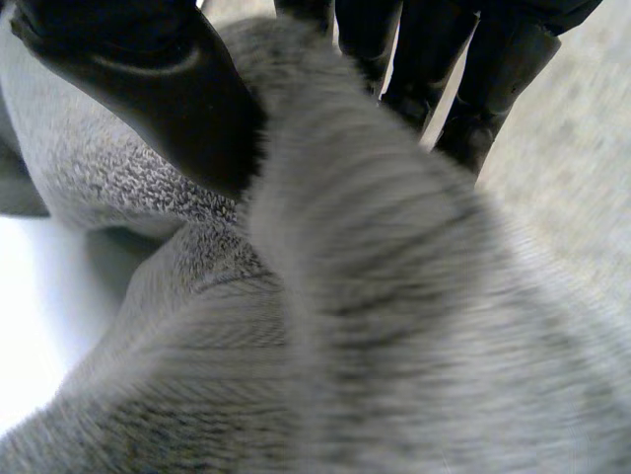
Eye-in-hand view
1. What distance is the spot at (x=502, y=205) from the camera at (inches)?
About 22.9 in from the camera.
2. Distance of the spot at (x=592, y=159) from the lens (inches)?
20.5 in from the camera.
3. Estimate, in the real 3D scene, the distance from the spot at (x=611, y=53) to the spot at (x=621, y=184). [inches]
Around 6.7 in, point to point.
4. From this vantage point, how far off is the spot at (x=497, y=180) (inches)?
23.0 in.
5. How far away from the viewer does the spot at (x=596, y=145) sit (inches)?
Roughly 20.4 in.
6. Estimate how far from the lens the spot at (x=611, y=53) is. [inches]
Its depth is about 19.9 in.
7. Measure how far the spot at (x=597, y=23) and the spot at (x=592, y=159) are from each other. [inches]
That's roughly 7.1 in.
